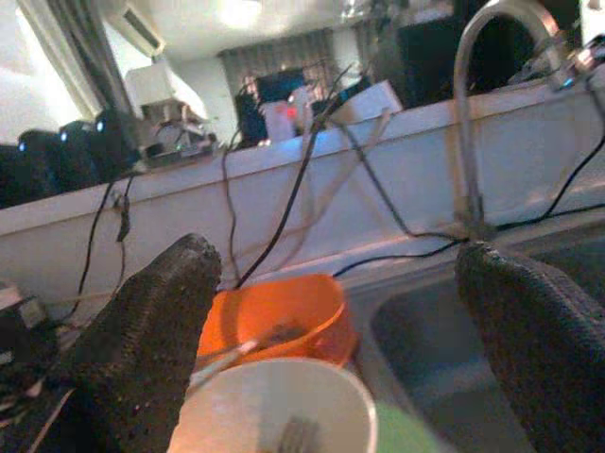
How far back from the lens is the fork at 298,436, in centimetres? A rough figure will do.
26 cm from the camera.
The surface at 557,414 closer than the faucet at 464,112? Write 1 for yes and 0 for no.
1
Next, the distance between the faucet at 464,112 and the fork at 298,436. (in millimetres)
It comes to 471 mm.
